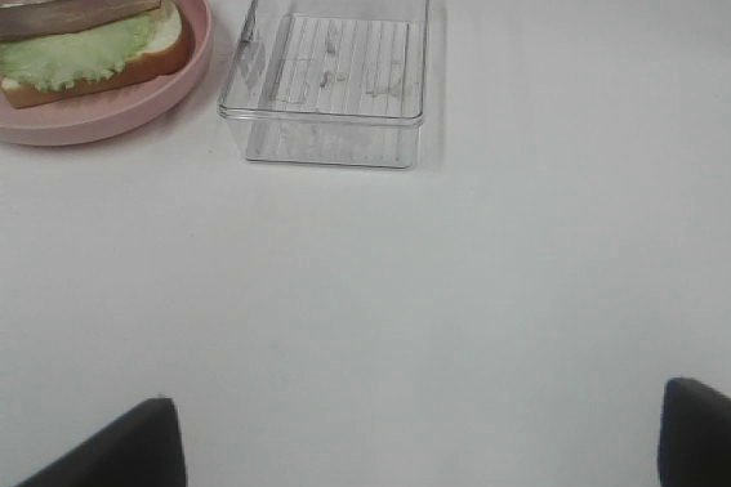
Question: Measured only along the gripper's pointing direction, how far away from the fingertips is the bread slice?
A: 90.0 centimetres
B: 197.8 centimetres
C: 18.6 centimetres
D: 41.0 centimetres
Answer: D

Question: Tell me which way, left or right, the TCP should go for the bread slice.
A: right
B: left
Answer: B

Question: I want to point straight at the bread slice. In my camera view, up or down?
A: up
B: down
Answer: A

